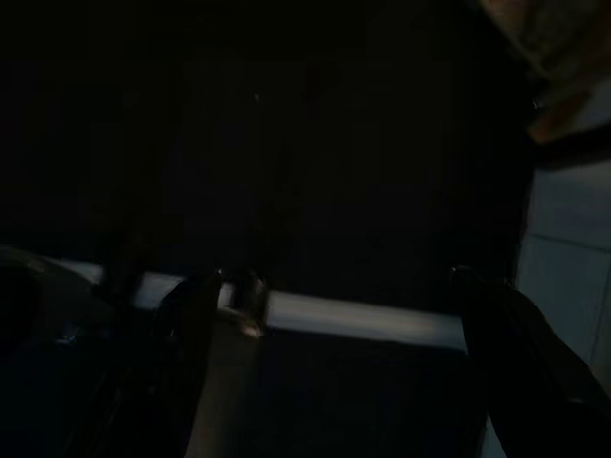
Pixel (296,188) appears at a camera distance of 27 inches.
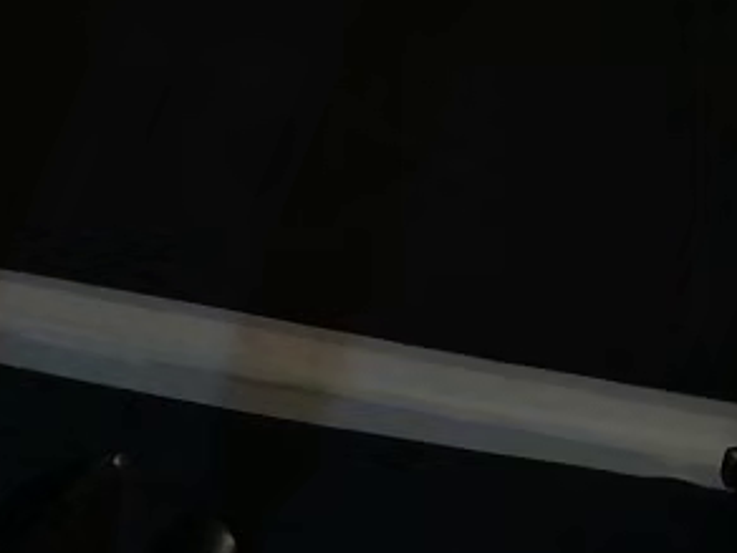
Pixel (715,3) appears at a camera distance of 30 inches.
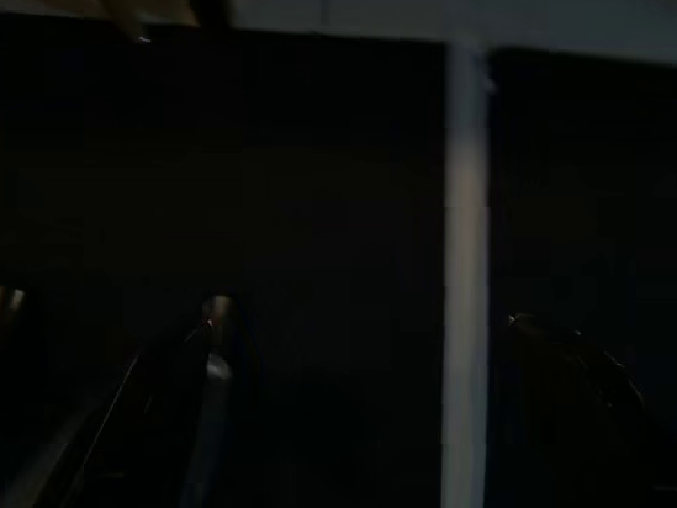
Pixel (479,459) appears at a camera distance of 28 inches.
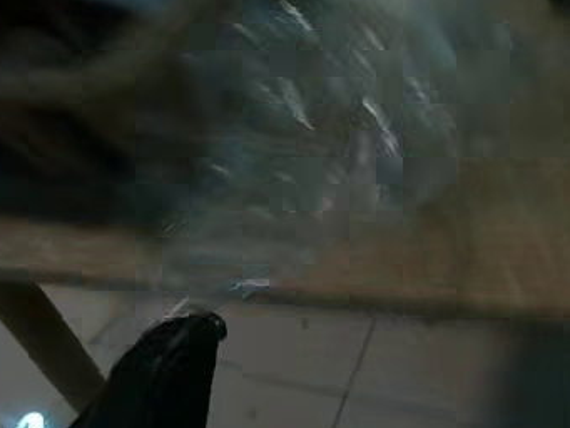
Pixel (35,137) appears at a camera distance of 9 inches.
